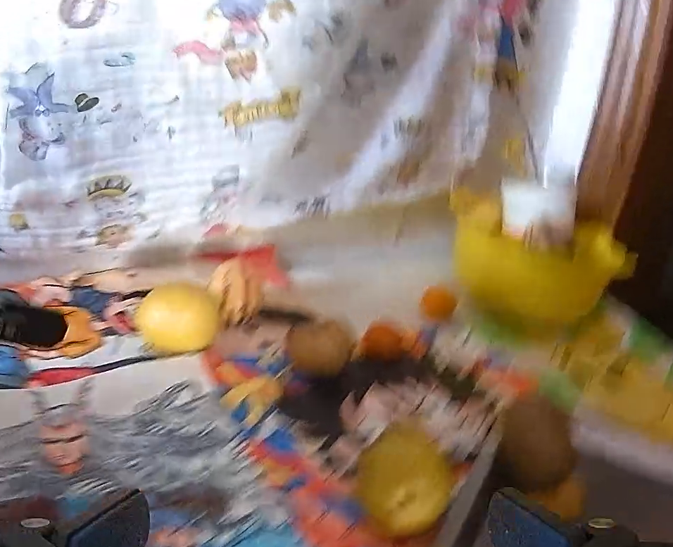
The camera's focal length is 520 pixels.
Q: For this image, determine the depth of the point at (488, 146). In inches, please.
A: 23.2
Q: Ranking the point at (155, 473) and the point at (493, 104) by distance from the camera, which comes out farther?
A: point at (493, 104)
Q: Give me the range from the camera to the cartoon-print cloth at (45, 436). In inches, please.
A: 10.6
